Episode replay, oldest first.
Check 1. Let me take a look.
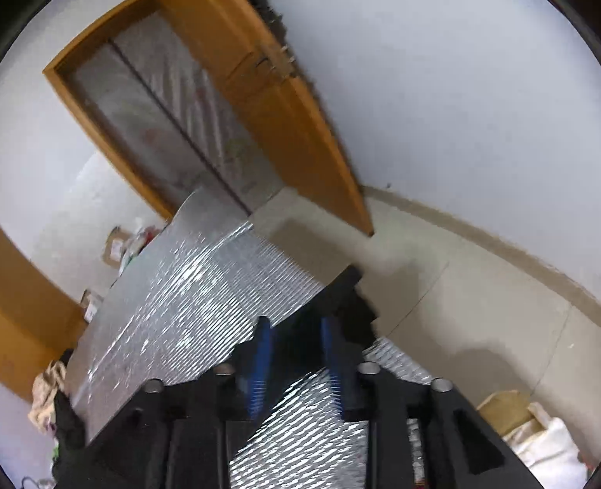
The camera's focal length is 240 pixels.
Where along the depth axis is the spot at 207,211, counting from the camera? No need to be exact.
52 centimeters.
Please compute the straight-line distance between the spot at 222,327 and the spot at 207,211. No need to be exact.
33 centimeters.
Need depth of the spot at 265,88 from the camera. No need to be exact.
86 centimeters.
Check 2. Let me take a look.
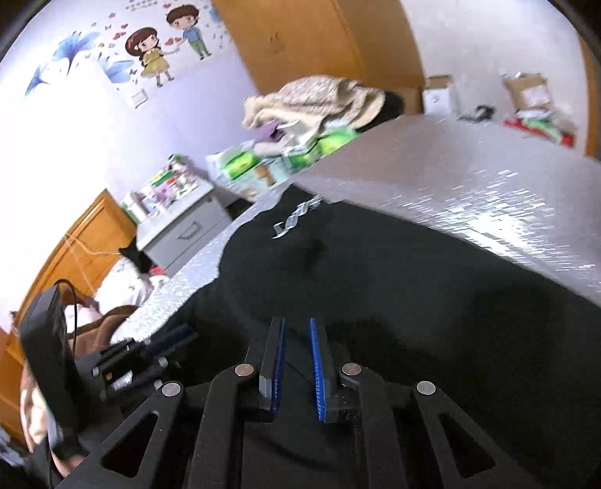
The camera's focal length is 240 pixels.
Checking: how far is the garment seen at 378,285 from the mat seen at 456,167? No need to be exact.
19 centimeters.
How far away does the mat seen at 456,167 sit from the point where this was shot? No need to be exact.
23 centimeters.
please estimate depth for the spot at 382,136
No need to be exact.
38 centimeters.
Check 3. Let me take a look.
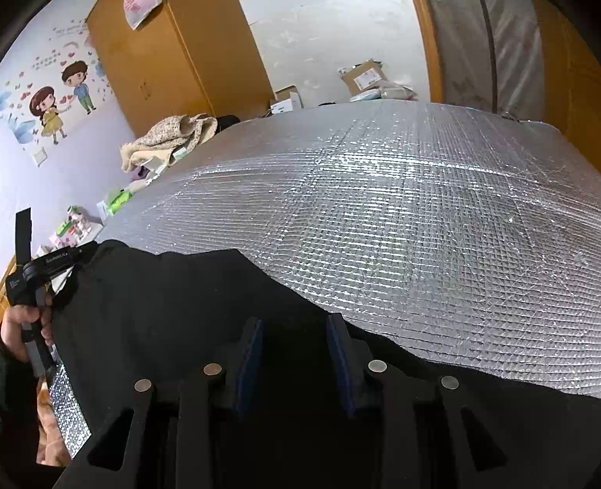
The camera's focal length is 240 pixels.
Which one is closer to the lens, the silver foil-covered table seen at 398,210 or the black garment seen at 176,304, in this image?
The black garment.
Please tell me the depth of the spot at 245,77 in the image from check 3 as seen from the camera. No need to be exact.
110 centimeters.
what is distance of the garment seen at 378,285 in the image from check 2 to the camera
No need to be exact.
16 centimeters.
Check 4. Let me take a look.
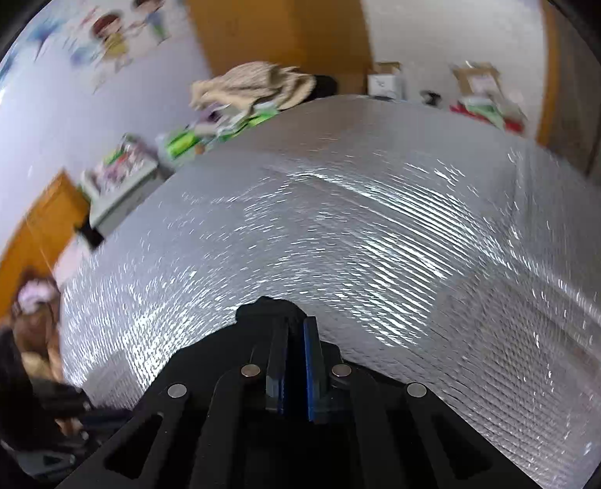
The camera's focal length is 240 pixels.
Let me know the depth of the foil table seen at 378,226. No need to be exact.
19 centimeters.
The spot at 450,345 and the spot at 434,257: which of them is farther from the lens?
The spot at 434,257.
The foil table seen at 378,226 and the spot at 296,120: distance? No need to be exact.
30 centimeters.
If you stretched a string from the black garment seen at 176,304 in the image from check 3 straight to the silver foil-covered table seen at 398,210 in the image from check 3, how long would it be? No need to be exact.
18 centimeters.
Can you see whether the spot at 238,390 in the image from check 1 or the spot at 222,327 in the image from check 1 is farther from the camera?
The spot at 222,327 in the image from check 1.
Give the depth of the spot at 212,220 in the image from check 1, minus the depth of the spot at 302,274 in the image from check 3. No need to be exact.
31 centimeters.
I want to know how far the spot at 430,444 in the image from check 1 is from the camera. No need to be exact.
4 centimeters.
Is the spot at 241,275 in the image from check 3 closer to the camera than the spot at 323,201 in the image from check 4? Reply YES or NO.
YES.
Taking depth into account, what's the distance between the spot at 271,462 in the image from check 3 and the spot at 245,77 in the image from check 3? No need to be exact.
150 centimeters.
